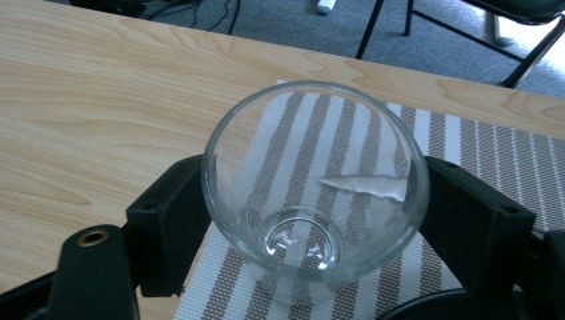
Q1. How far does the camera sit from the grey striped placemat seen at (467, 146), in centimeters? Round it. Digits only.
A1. 21

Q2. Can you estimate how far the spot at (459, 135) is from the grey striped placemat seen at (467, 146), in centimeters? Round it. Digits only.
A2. 1

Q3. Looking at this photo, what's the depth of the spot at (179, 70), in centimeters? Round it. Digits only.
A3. 26

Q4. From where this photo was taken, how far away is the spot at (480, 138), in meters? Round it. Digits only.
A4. 0.22

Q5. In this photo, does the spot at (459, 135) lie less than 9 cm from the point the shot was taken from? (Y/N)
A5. N

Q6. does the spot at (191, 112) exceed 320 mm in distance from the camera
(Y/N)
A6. N

